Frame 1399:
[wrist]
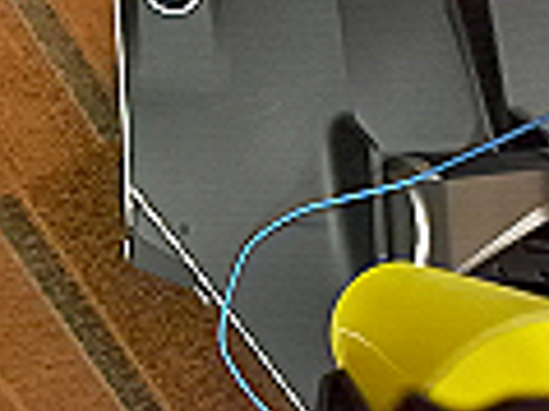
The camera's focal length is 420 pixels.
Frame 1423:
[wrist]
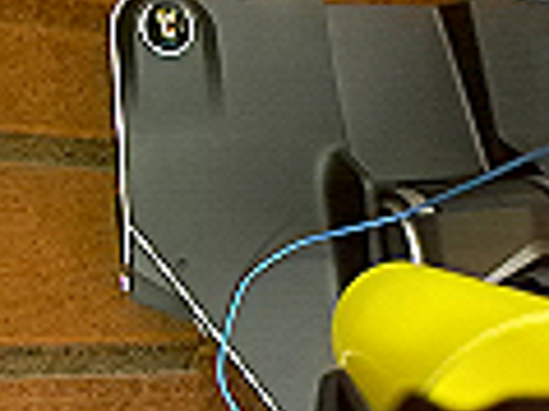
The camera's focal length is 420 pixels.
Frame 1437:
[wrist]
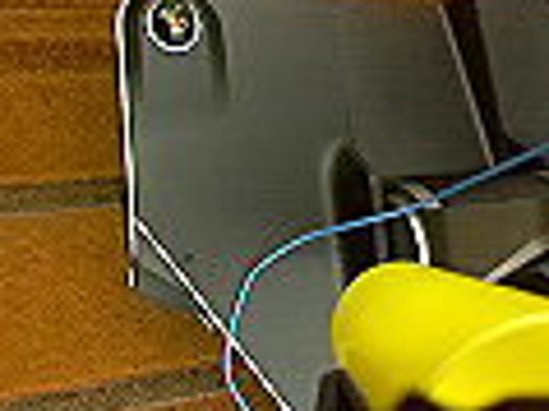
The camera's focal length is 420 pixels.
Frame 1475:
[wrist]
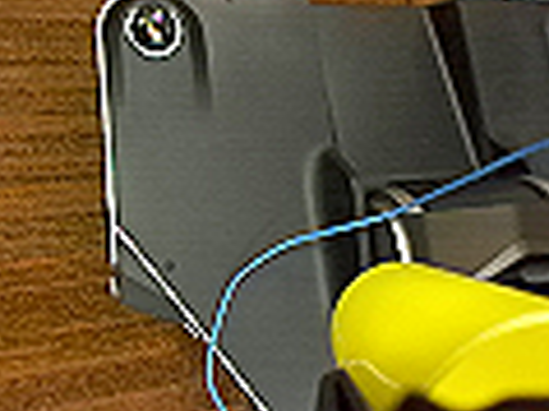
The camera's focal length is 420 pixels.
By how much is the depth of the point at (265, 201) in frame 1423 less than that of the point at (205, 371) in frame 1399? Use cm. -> 28.6 cm
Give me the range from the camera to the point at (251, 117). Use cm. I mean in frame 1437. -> 42.5 cm
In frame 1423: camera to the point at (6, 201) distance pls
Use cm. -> 63.2 cm
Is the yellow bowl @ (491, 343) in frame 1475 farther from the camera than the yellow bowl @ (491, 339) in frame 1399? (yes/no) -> yes
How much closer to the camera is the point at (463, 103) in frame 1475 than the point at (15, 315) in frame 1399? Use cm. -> 11.9 cm
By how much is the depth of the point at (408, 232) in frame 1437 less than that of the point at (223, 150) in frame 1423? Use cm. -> 6.2 cm
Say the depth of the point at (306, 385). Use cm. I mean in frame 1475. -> 38.1 cm
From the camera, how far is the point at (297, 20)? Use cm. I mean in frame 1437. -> 45.4 cm
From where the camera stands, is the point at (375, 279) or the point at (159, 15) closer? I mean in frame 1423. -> the point at (375, 279)
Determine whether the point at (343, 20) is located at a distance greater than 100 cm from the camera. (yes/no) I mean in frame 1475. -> no
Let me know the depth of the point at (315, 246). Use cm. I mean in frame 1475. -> 40.5 cm
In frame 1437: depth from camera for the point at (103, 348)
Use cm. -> 67.0 cm
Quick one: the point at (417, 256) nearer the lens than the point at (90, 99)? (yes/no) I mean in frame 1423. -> yes
